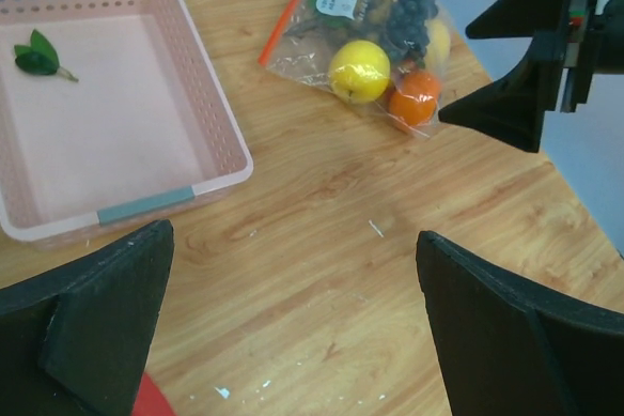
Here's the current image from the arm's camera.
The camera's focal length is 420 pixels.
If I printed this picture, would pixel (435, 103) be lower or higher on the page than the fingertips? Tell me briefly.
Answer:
In the picture, pixel (435, 103) appears higher than the fingertips.
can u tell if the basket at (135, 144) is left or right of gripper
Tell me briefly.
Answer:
Left for the basket.
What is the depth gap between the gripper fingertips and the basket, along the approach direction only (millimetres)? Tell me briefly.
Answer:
Looks like 240 mm.
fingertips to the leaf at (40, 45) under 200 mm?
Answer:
No.
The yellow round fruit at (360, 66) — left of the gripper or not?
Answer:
No.
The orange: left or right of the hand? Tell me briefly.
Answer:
The answer is right.
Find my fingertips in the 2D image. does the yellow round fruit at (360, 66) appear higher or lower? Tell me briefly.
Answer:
The yellow round fruit at (360, 66) is higher in the 2D image.
